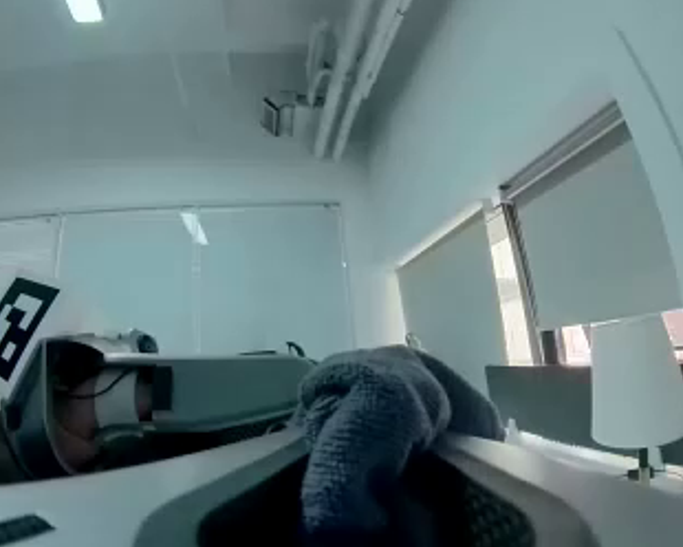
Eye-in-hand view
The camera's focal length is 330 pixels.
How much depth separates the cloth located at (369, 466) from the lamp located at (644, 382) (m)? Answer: 0.25 metres.
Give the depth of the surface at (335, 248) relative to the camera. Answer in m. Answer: 2.77 metres.
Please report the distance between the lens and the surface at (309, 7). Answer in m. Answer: 2.16 metres.
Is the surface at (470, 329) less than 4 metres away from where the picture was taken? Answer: Yes.
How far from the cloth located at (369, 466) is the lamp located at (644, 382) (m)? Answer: 0.47 metres.
